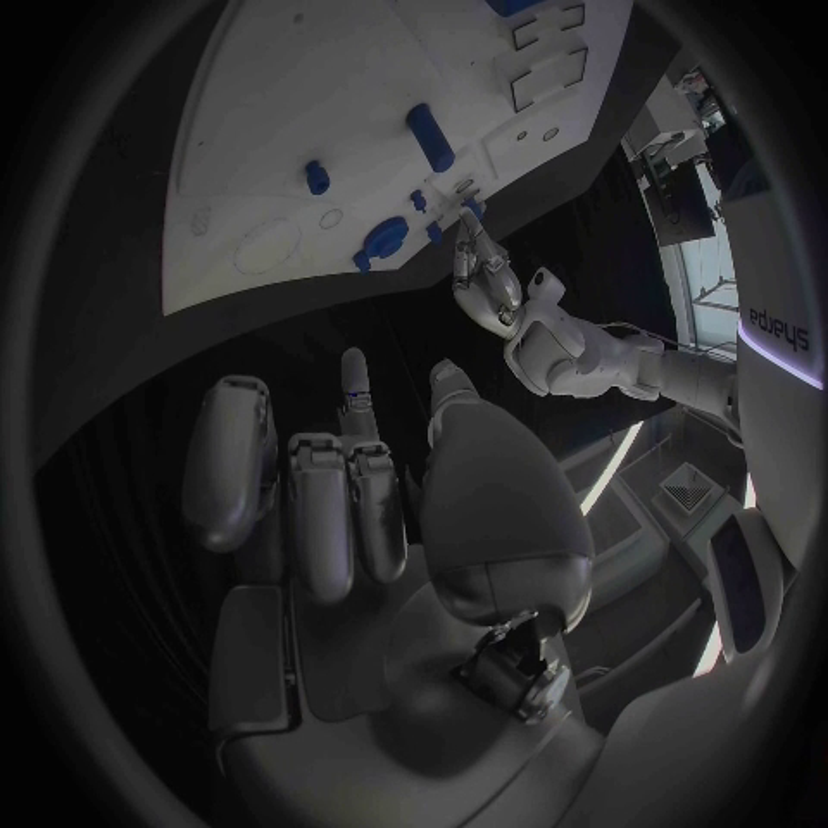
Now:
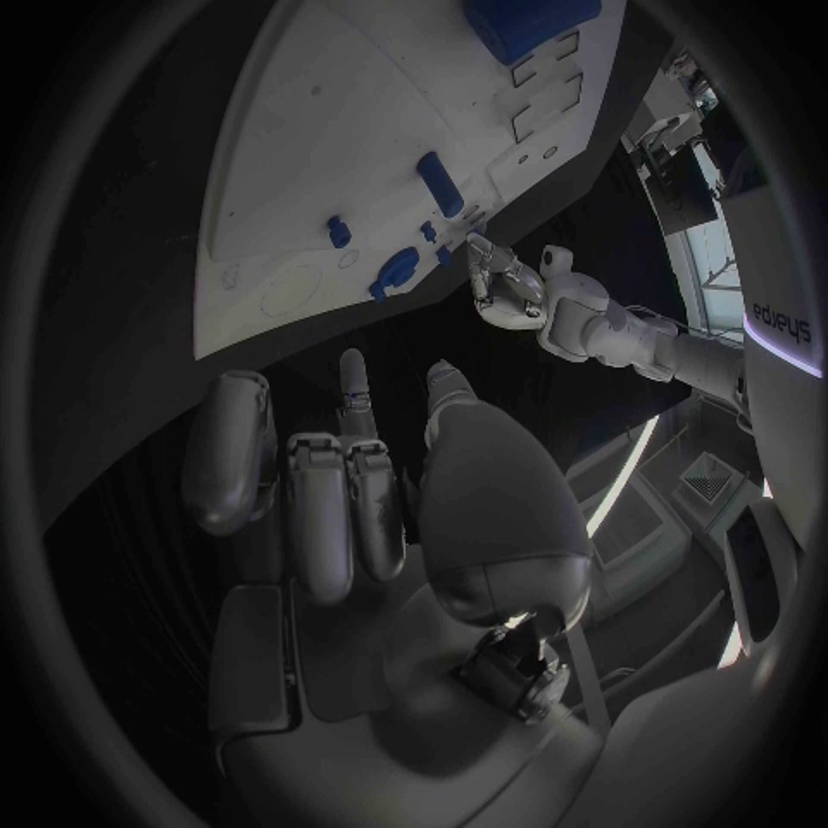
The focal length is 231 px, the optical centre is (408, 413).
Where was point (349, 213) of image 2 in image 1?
[331, 160]
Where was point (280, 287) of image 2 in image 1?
[255, 241]
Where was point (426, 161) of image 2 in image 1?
[417, 113]
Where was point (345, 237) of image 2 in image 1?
[323, 182]
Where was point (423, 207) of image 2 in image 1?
[413, 171]
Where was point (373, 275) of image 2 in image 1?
[358, 242]
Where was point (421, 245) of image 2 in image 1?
[411, 216]
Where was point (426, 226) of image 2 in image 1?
[417, 195]
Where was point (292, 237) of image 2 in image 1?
[267, 178]
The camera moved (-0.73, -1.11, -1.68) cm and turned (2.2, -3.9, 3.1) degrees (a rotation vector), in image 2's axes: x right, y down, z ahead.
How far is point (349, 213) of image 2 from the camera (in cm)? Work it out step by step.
Match in image 1: (331, 160)
Lens distortion: too large to triangulate
Depth by eye ≈ 13.0 cm
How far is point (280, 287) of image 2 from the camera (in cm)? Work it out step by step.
Match in image 1: (255, 241)
Lens distortion: too large to triangulate
Depth by eye ≈ 16.9 cm
